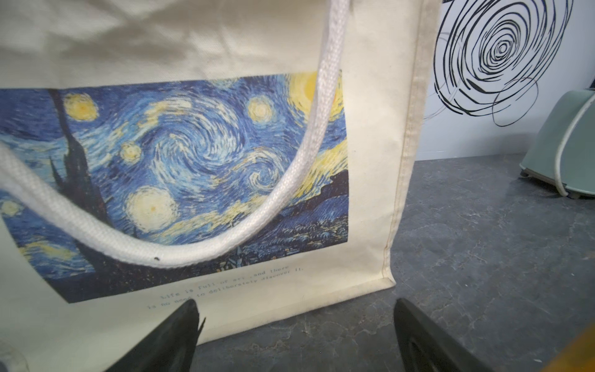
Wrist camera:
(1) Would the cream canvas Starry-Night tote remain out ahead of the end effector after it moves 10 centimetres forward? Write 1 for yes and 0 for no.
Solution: 0
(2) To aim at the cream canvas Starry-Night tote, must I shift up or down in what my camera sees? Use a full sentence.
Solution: To face the cream canvas Starry-Night tote head-on, the arm should shift in its camera frame up.
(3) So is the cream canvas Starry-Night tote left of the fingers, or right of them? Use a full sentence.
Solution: In this image, the cream canvas Starry-Night tote sits on the gripper's left.
